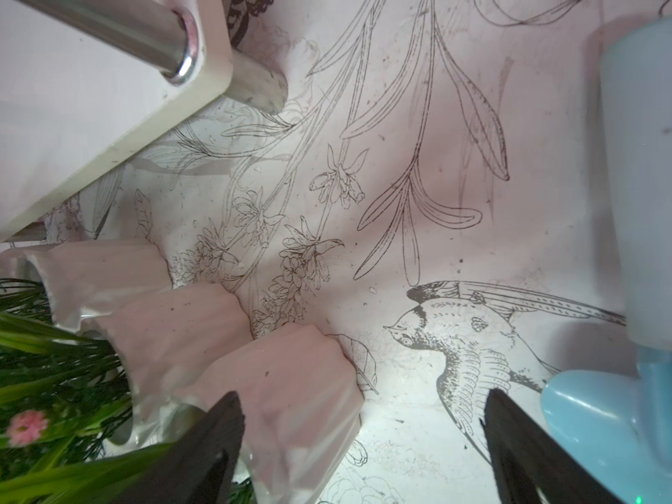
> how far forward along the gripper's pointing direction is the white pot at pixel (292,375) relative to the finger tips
47 mm
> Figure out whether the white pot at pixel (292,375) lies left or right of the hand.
left
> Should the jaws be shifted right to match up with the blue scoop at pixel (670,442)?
yes
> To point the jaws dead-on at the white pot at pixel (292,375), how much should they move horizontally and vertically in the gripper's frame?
left by 39 mm and down by 40 mm
